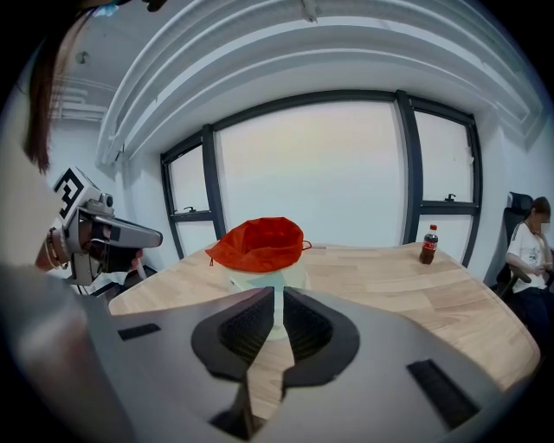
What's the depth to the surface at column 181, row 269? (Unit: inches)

Estimated at 21.3 inches.

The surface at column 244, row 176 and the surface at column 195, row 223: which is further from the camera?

The more distant is the surface at column 195, row 223.

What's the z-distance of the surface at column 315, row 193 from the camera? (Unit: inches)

The camera is 37.8 inches from the surface at column 315, row 193.

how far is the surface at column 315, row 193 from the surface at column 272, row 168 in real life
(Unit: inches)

That's roughly 15.8 inches.

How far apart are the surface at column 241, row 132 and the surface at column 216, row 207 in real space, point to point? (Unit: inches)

The distance is about 28.8 inches.

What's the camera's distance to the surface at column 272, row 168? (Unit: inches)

It's about 40.0 inches away.

